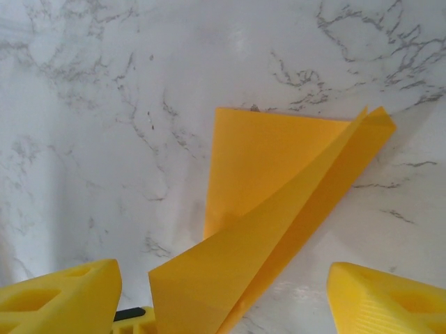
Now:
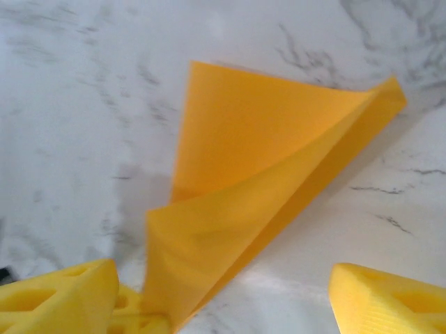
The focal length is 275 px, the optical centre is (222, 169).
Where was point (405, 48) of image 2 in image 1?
[380, 57]
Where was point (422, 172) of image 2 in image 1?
[415, 165]
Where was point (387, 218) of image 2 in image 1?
[390, 211]
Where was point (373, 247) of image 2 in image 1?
[382, 240]
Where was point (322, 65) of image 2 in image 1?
[311, 80]
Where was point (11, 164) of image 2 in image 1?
[68, 197]
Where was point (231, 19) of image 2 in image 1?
[230, 53]
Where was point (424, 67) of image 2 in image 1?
[400, 71]
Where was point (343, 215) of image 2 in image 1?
[350, 212]
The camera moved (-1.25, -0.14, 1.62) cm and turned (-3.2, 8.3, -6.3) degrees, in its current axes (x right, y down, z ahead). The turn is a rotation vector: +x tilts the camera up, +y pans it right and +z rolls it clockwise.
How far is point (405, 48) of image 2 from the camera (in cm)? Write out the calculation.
In image 1: (380, 57)
Lens distortion: small
Without the rotation = (380, 57) rotated by (3.2, -8.3, 6.3) degrees = (345, 63)
Parallax in x = 345 - 405 = -60 px
Pixels from centre = 345 - 222 = 123 px
Depth = (focal length * move right - pixels from centre * move ahead) / parallax = (275 * (-1.25) - 123 * 1.62) / (-60) = (-343.75 - 199.26) / (-60) = -543.01 / (-60) = 9.1 cm
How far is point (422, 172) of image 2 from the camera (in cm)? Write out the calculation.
In image 1: (415, 165)
Lens distortion: small
Without the rotation = (415, 165) rotated by (3.2, -8.3, 6.3) degrees = (361, 168)
Parallax in x = 361 - 422 = -61 px
Pixels from centre = 361 - 222 = 139 px
Depth = (focal length * move right - pixels from centre * move ahead) / parallax = (275 * (-1.25) - 139 * 1.62) / (-61) = (-343.75 - 225.18) / (-61) = -568.93 / (-61) = 9.3 cm
